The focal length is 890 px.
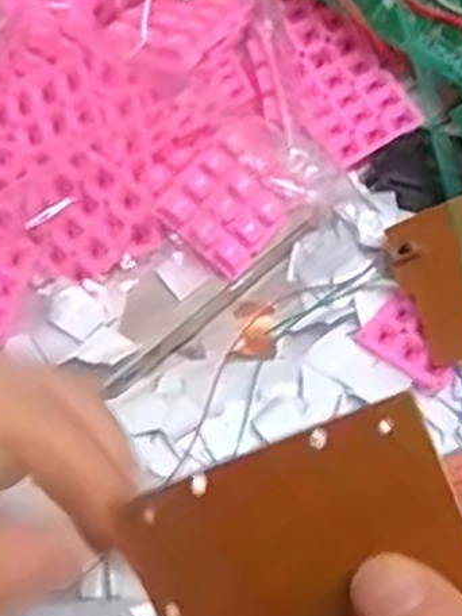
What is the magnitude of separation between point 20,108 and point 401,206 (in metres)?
0.186

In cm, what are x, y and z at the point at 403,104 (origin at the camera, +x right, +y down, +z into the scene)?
(8.6, -9.8, 45.6)

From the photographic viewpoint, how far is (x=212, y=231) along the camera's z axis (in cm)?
43.2

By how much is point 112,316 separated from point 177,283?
35mm

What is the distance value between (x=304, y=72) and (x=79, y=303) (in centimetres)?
16.6

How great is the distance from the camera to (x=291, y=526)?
0.176m

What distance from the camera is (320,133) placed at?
46.0cm

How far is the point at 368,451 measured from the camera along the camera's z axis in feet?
0.562

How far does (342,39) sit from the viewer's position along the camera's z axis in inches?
18.91

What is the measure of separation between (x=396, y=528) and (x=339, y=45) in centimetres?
35.3

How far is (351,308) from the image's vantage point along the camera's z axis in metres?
0.437

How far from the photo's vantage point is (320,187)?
1.467ft

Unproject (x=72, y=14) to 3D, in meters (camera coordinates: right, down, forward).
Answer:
(-0.071, -0.132, 0.451)

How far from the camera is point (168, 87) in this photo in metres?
0.451

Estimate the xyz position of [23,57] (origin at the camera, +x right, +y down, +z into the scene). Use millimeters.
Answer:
(-94, -113, 453)

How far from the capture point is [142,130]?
1.490ft
